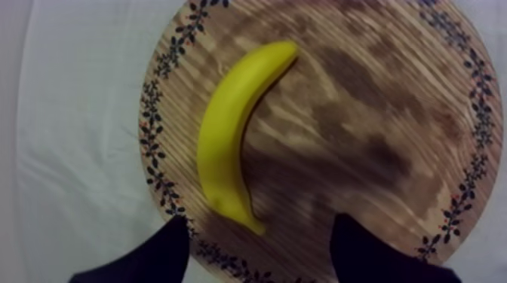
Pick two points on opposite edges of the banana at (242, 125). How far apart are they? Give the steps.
Actual size ≈ 14.3 cm
Edge pixels: (226, 216), (256, 48)
Size in the image = √((256 − 226)² + (216 − 48)²) = 171 px
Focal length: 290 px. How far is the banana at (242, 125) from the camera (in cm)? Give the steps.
Depth = focal length × actual size ÷ size in the image = 290 × 14.3 ÷ 171 = 24.3 cm
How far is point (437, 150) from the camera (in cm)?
20.4
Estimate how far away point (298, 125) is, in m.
0.236
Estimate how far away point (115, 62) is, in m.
0.283
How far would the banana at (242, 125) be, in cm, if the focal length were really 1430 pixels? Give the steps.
Depth = focal length × actual size ÷ size in the image = 1430 × 14.3 ÷ 171 = 119.6 cm
